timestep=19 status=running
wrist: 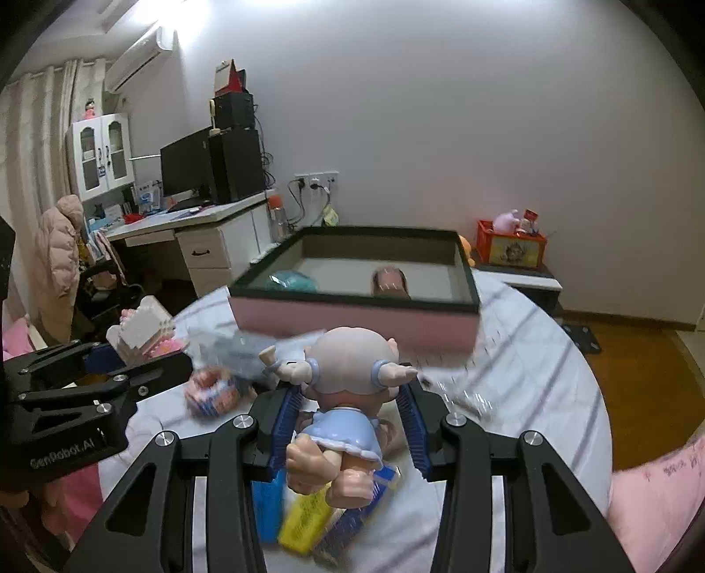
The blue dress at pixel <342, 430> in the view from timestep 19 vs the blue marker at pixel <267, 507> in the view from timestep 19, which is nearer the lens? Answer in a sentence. Of the blue dress at pixel <342, 430> in the view from timestep 19 and the blue marker at pixel <267, 507> in the view from timestep 19, the lower depth value goes to the blue dress.
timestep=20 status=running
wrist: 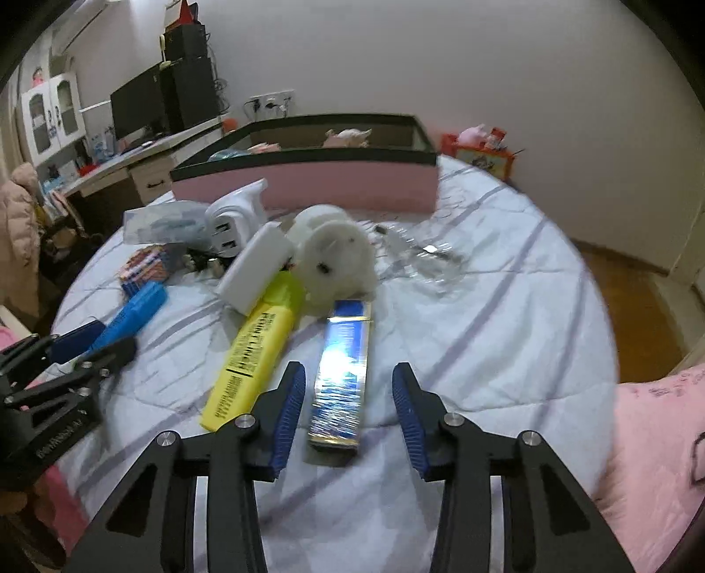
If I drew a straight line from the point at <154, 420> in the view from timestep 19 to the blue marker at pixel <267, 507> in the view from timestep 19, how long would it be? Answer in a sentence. In the real scene, the point at <154, 420> in the view from timestep 19 and the blue marker at pixel <267, 507> in the view from timestep 19 are separated by 5.9 in, point to point.
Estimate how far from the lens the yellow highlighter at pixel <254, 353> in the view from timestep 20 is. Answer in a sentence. The distance from the camera to the yellow highlighter at pixel <254, 353> in the view from timestep 20 is 5.0 in.
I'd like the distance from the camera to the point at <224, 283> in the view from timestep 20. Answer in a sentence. The picture puts the point at <224, 283> in the view from timestep 20 at a depth of 5.2 in.
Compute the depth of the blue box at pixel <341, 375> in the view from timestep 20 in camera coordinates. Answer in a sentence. From the lens, the blue box at pixel <341, 375> in the view from timestep 20 is about 4.4 in away.
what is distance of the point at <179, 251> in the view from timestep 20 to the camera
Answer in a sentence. The camera is separated from the point at <179, 251> in the view from timestep 20 by 7.4 in.
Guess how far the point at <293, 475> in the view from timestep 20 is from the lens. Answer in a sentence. The camera is separated from the point at <293, 475> in the view from timestep 20 by 3.7 in.
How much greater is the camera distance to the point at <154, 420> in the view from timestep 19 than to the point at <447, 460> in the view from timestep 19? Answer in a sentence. The extra depth of the point at <154, 420> in the view from timestep 19 over the point at <447, 460> in the view from timestep 19 is 5.2 in.
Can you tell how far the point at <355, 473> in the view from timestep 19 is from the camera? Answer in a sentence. The camera sees the point at <355, 473> in the view from timestep 19 at a depth of 3.1 in.
